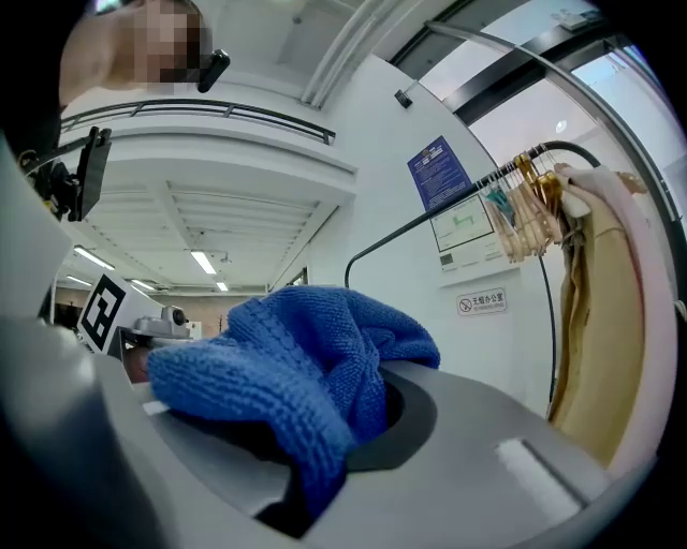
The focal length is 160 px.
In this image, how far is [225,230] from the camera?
205.7 cm

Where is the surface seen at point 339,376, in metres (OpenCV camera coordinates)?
(-0.002, 0.050, 0.070)

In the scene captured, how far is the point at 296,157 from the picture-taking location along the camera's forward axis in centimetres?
124.5

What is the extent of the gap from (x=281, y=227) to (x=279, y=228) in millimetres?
41

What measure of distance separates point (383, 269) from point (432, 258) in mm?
407

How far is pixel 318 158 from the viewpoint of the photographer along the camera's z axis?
4.374 feet

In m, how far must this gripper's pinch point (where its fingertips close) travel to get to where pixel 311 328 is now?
0.038

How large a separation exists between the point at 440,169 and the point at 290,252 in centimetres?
284.3

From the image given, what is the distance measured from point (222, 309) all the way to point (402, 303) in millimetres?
5581

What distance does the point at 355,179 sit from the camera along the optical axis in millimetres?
1506

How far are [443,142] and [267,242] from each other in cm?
275.9

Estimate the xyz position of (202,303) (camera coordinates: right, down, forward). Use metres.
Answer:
(-4.553, 1.024, 4.172)

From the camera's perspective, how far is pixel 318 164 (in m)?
1.352

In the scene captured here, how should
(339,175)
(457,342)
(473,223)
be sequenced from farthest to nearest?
(339,175) > (457,342) > (473,223)

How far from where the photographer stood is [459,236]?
0.708 m

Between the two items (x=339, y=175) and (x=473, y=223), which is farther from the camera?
(x=339, y=175)

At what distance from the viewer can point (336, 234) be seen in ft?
5.914

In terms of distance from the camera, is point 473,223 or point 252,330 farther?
point 473,223

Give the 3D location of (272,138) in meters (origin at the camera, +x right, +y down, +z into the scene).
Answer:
(-0.600, -1.105, 1.054)

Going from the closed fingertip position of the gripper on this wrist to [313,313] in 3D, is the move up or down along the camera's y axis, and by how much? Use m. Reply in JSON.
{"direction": "up", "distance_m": 0.032}

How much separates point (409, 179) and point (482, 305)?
879 mm

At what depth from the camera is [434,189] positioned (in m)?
0.816

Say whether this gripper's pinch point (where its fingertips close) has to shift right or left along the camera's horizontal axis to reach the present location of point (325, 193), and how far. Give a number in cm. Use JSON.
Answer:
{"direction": "left", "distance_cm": 17.5}

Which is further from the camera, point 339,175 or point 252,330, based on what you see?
point 339,175

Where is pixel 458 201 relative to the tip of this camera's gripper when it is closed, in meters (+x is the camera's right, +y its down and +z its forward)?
(0.343, -0.263, 0.292)

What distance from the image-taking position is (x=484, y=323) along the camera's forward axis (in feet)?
2.037

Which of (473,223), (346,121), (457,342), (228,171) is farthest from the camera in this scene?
(346,121)
